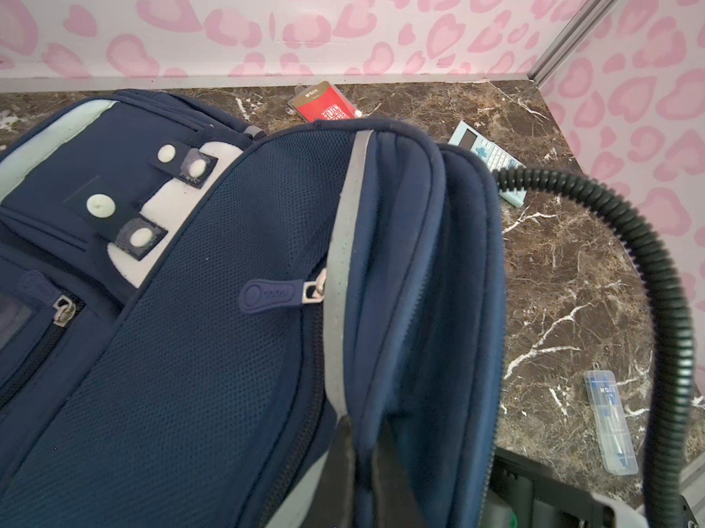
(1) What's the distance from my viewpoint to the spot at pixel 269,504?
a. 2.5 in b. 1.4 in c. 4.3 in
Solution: c. 4.3 in
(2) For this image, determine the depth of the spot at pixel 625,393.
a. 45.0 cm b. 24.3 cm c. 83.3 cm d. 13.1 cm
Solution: a. 45.0 cm
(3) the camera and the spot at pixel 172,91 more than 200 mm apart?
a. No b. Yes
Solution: b. Yes
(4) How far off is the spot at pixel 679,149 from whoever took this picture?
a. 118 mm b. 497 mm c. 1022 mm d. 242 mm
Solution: b. 497 mm
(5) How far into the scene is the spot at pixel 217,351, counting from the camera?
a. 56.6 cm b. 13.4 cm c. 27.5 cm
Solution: b. 13.4 cm
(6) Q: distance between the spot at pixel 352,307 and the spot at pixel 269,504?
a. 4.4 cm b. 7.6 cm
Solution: b. 7.6 cm
